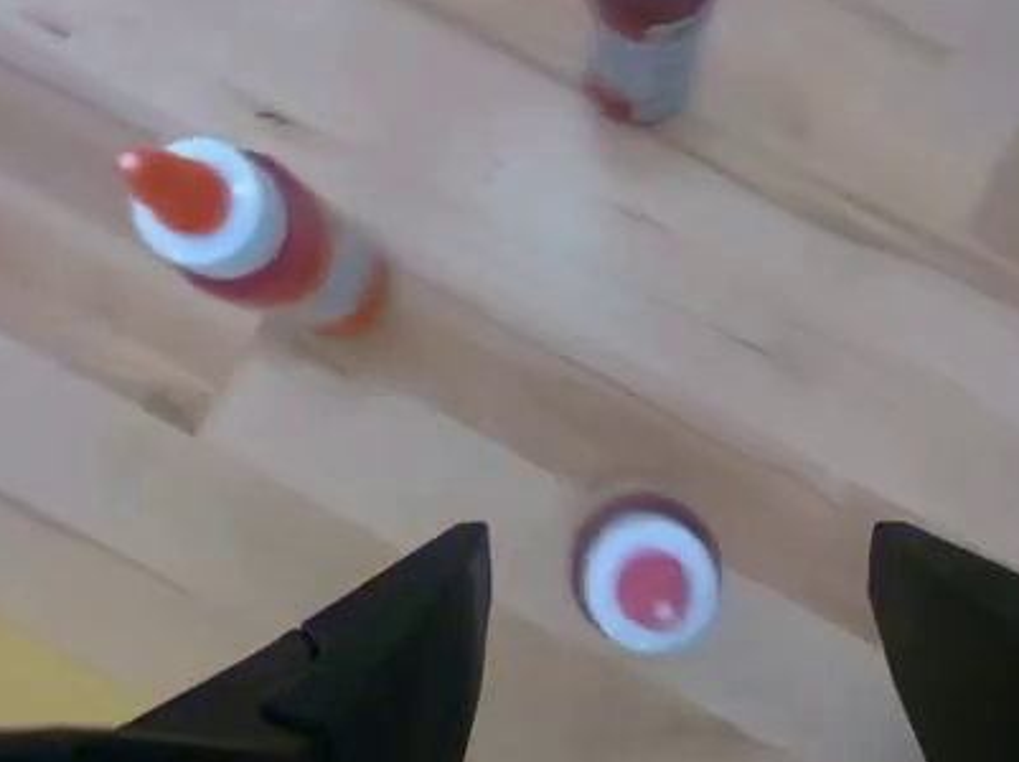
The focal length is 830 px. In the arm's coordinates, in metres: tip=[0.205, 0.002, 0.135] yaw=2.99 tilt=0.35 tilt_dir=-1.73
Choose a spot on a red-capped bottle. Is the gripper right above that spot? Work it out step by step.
Red-capped bottle: pixel (649, 580)
Where the gripper would land: (635, 462)
Gap right in the picture ~ 0.000 m
Gap up in the picture ~ -0.018 m
Picture right, in the arm's axes = (cos(yaw), sin(yaw)) = (cos(2.99), sin(2.99)) = (-0.989, 0.151)
Picture up, in the arm's axes = (-sin(yaw), cos(yaw)) = (-0.151, -0.989)
Move = gap right * picture right + gap up * picture up = 0.000 * (-0.989, 0.151) + (-0.018) * (-0.151, -0.989) = (0.003, 0.018) m
Target = tip + move = (0.205, 0.002) + (0.003, 0.018) = (0.208, 0.020) m
Length of the move = sqrt(0.003**2 + 0.018**2) = 0.018 m
Lined up (within 0.02 m)? 0.018 < 0.02, so yes
